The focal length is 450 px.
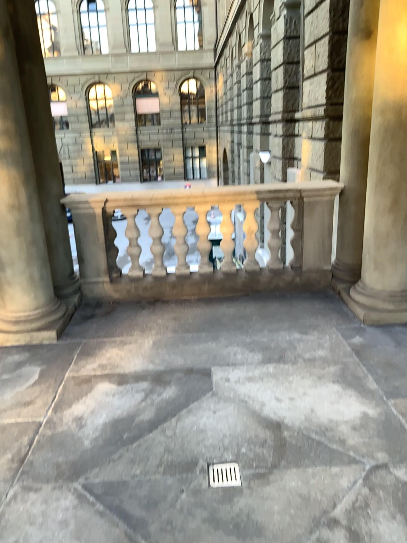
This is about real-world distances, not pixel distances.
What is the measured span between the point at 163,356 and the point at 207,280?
48.1 inches

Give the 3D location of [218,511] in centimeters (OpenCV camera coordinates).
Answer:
(7, 104, 192)

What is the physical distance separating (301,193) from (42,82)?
242 centimetres

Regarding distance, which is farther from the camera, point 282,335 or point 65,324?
point 65,324

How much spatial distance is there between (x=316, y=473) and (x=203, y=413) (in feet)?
2.38

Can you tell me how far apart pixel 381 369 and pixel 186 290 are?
1.95m

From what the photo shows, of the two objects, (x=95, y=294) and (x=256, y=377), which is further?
(x=95, y=294)

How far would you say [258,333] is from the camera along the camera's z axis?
3547mm

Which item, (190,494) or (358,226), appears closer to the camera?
(190,494)

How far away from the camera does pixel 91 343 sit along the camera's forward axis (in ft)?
11.4

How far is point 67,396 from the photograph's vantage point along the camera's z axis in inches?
110

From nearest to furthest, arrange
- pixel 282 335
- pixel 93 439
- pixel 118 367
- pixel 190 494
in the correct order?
pixel 190 494, pixel 93 439, pixel 118 367, pixel 282 335

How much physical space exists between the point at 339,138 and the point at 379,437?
2.72 metres

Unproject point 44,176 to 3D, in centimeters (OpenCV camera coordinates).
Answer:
(-137, -77, 392)

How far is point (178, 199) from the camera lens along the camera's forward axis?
418 centimetres

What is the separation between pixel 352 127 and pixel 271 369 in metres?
2.34

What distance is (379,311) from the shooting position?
11.6ft

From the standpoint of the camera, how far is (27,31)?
3623mm

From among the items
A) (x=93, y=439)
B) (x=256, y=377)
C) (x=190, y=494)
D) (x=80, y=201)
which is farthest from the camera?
(x=80, y=201)

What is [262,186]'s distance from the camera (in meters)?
4.13

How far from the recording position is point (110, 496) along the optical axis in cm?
201

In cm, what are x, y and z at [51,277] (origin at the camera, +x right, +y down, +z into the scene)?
(-125, 10, 373)

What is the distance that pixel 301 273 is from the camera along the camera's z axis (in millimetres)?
4297
